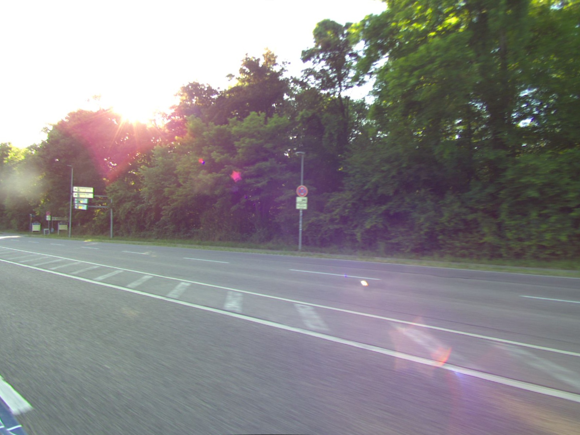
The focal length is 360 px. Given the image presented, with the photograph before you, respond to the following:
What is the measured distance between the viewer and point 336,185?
2223 cm

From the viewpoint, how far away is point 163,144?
36.2m

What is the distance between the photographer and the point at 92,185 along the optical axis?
4052cm

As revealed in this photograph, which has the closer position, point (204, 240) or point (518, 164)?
point (518, 164)

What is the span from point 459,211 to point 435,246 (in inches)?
69.8

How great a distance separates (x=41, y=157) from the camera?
141 feet

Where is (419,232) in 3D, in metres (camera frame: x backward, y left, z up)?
(-17.32, -6.05, -0.70)

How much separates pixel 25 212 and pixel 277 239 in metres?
59.3

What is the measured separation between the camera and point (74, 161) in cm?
4161

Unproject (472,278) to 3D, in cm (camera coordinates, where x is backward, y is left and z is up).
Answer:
(-949, -465, -152)

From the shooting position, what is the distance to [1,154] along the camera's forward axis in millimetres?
63010

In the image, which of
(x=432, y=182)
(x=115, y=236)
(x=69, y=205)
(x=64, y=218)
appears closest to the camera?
(x=432, y=182)

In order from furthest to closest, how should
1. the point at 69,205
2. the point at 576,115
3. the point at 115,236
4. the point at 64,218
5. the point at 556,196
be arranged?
1. the point at 64,218
2. the point at 69,205
3. the point at 115,236
4. the point at 576,115
5. the point at 556,196

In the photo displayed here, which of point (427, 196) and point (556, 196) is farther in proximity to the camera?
point (427, 196)

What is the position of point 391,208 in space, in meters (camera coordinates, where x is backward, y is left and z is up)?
(-17.64, -4.85, 0.39)

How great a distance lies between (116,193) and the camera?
35.8 meters

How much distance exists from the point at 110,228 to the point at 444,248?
120 feet

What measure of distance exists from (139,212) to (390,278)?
28913 millimetres

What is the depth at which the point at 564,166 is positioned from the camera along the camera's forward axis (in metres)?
14.1

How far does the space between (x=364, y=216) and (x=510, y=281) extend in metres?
9.86

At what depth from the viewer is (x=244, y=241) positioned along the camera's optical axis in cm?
2550

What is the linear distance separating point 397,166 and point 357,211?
2878 mm
